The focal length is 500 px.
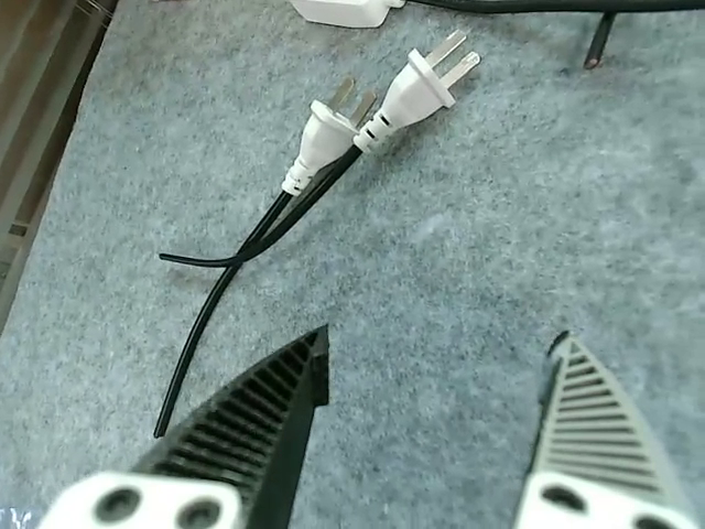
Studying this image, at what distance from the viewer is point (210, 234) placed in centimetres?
24.0

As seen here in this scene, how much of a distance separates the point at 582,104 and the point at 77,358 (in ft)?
0.896

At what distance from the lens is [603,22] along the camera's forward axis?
0.143 meters

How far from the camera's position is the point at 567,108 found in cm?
15.6

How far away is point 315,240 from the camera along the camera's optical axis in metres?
0.201

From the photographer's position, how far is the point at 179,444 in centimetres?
8.7

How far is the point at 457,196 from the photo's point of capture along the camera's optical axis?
169 mm

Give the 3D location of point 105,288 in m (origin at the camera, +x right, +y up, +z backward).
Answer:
(-0.138, -0.013, -0.280)

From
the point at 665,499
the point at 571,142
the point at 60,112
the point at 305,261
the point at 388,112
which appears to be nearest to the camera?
the point at 665,499

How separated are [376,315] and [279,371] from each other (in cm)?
6.8

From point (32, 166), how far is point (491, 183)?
1.198ft

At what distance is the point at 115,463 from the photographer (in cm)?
23.4

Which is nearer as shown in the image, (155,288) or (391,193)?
(391,193)

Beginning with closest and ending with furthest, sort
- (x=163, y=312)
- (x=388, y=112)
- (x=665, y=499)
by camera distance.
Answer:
(x=665, y=499) → (x=388, y=112) → (x=163, y=312)

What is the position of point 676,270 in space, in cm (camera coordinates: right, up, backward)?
(8.3, -0.1, -12.7)

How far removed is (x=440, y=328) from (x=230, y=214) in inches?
4.83

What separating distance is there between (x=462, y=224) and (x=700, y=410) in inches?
3.22

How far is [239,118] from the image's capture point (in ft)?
0.825

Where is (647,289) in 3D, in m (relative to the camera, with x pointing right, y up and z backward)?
(0.077, -0.006, -0.130)

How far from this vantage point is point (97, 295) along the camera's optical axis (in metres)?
0.282

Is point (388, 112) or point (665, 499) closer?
point (665, 499)

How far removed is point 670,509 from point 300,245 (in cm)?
15.6
